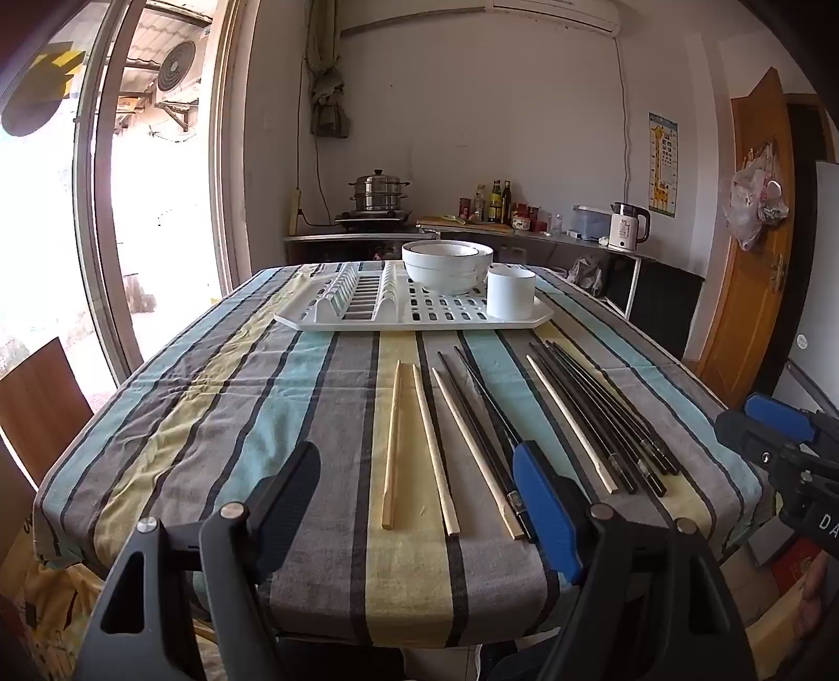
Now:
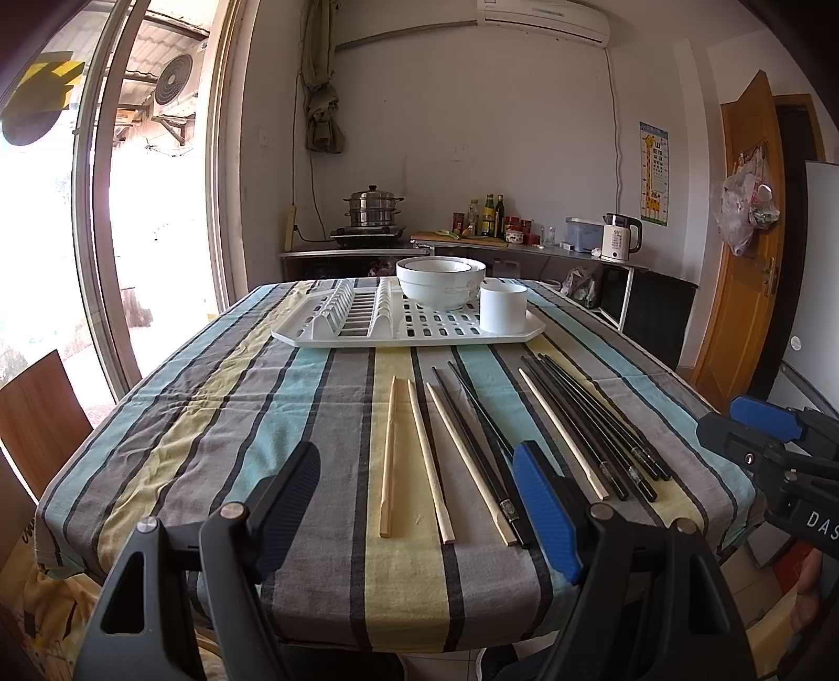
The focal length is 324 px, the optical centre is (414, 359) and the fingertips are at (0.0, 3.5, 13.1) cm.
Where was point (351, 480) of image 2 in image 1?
[353, 468]
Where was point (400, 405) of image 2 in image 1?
[404, 391]
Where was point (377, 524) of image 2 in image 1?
[380, 514]
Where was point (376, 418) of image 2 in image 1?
[380, 404]
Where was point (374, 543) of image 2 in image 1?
[376, 535]
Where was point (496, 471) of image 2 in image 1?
[503, 460]
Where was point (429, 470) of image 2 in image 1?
[434, 458]
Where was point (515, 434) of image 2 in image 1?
[523, 422]
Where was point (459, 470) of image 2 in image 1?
[464, 459]
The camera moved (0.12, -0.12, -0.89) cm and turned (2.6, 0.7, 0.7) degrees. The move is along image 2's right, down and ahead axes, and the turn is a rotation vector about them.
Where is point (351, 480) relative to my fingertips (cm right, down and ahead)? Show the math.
Match in image 1: (353, 468)
Lens distortion: small
Without the rotation = (353, 468) rotated by (-2.6, -0.7, -0.7) degrees = (349, 486)
Shift in y = 486 - 480 = 6 px, too small to triangulate
Estimated depth ≈ 21.3 cm
Right of the camera ≈ -4.4 cm
Down from the camera ≈ 8.4 cm
Offset = (right, down, depth) - fingertips = (-4.4, 8.4, 21.3) - (0.0, 3.5, 13.1) = (-4.4, 4.9, 8.2) cm
Between the fingers? no
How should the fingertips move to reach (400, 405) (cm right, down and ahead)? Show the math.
Match in image 1: (404, 391)
Lens distortion: small
Without the rotation = (404, 391) rotated by (-2.6, -0.7, -0.7) degrees = (400, 406)
Shift in y = 406 - 405 = 1 px, too small to triangulate
Estimated depth ≈ 29.9 cm
Right of the camera = (x - centre x) × depth / focal length = (400 - 414) × 29.9 / 324 = -1.3 cm
Down from the camera = (y - centre y) × depth / focal length = (405 - 359) × 29.9 / 324 = 4.2 cm
Offset = (right, down, depth) - fingertips = (-1.3, 4.2, 29.9) - (0.0, 3.5, 13.1) = (-1.3, 0.7, 16.8) cm
Between the fingers? no
